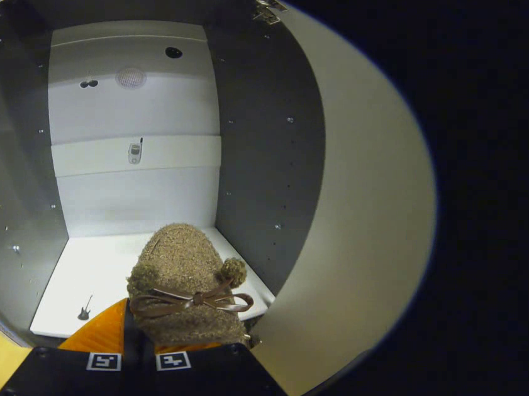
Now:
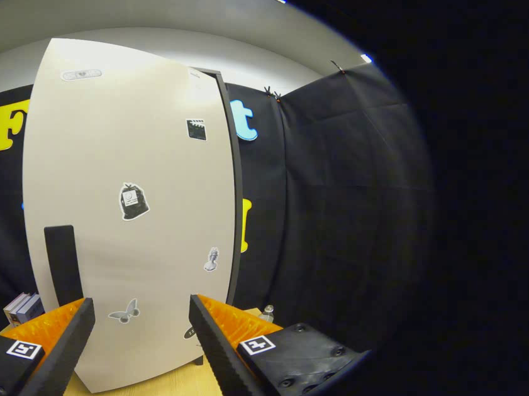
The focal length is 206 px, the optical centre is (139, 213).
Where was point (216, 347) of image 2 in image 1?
on the gripper
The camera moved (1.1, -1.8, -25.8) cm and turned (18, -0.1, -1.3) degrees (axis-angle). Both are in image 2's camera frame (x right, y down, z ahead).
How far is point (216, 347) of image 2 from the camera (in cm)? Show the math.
Match in image 1: it moves with the camera, so can't triangulate
Depth ≈ 7.8 cm
